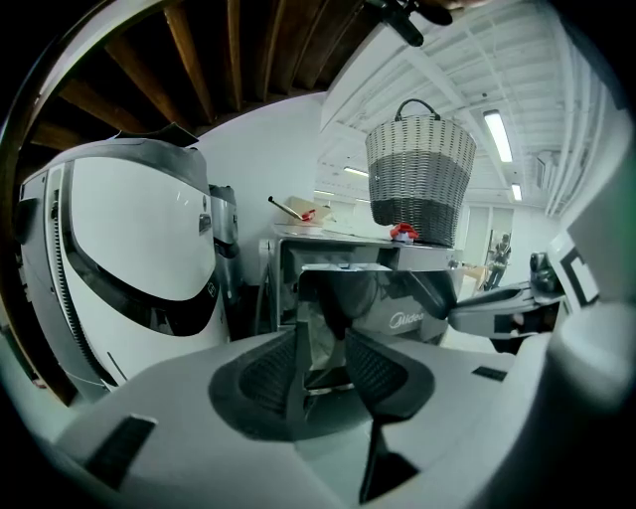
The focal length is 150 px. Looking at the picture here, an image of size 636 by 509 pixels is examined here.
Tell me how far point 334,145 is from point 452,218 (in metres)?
3.370

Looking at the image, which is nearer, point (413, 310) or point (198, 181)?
point (413, 310)

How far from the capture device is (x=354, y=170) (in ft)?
12.313

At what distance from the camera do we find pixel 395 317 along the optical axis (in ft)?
0.394

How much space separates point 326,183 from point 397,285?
530.8 centimetres

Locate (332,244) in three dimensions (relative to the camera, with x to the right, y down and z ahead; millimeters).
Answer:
(22, -14, 226)

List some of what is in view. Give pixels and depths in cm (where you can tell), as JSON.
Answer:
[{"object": "white rounded appliance", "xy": [130, 250]}, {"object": "panel", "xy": [388, 293], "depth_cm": 11.7}]

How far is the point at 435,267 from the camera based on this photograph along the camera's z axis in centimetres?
30.7

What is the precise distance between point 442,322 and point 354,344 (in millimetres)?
134

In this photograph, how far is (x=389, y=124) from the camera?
385 millimetres

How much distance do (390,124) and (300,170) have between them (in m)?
1.363

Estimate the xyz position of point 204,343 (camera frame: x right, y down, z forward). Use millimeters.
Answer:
(-313, 250, 314)

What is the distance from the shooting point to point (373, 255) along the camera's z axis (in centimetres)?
26.6

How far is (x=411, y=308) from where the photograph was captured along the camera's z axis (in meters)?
0.124

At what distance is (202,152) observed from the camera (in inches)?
42.23

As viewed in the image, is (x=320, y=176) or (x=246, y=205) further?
(x=320, y=176)

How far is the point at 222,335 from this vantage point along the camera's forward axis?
46.8 cm

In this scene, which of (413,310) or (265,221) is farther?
(265,221)
